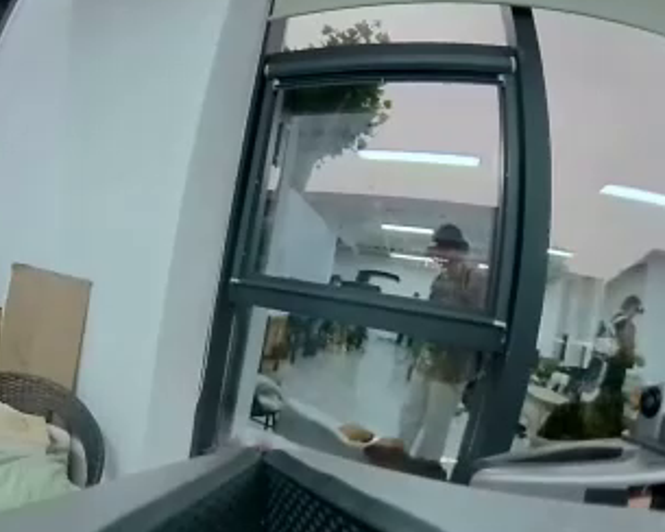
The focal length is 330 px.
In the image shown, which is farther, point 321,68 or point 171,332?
point 321,68

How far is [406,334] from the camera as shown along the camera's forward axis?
943 mm

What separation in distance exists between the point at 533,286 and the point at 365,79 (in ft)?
2.729

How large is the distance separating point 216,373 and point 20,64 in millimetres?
2246

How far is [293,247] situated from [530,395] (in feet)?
2.797

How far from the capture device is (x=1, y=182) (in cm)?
116.4

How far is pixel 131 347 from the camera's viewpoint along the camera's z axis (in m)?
0.810

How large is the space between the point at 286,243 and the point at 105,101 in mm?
883

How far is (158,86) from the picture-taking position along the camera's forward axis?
91.8 cm

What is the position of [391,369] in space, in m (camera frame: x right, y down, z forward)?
(0.212, 0.357, 1.128)

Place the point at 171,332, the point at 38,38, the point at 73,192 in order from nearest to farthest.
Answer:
the point at 171,332, the point at 73,192, the point at 38,38

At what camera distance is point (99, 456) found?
66.3cm

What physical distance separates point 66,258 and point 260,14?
3.856ft

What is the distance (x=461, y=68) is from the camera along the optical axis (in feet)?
3.223

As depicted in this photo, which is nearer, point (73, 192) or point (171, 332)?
point (171, 332)

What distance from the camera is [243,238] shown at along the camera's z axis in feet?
3.555

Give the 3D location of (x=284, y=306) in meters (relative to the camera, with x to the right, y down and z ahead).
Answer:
(-0.151, 0.128, 1.031)

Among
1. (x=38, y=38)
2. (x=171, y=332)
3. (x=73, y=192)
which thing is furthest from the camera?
(x=38, y=38)

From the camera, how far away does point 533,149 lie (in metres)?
0.895

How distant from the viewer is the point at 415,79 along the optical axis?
1042mm

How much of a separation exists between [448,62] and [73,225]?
139.0 centimetres

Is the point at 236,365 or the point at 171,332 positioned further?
the point at 236,365

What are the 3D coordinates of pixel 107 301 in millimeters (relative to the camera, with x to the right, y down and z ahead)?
(-687, 105, 856)
